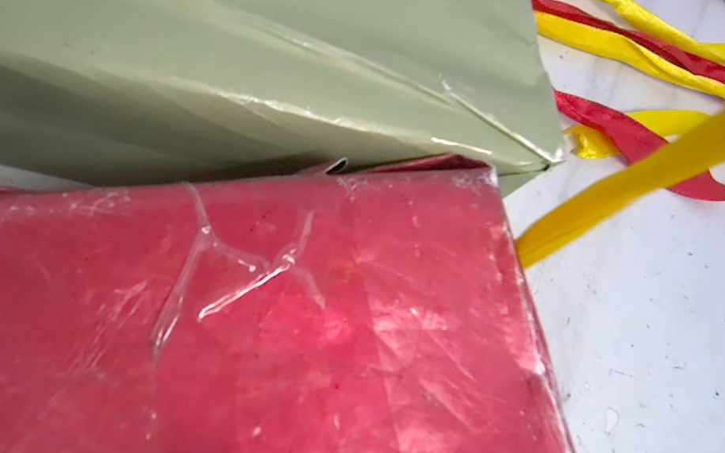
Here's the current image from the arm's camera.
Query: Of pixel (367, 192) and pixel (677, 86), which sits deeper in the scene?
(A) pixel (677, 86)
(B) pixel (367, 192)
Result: (A)
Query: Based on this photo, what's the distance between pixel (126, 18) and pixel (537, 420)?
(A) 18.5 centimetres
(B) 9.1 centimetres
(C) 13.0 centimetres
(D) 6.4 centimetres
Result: (C)
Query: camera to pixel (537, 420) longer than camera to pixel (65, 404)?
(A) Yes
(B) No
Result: (A)
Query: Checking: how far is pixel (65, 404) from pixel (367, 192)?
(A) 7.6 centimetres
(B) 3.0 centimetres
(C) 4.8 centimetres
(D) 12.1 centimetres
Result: (A)
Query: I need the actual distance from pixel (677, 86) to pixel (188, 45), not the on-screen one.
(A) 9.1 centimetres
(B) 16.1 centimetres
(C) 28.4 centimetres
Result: (C)
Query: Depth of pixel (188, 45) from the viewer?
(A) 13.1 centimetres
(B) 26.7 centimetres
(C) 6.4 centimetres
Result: (A)
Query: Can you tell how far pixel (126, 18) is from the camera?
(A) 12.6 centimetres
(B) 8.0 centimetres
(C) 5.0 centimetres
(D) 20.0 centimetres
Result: (A)
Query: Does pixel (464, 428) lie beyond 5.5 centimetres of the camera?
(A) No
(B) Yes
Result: (B)
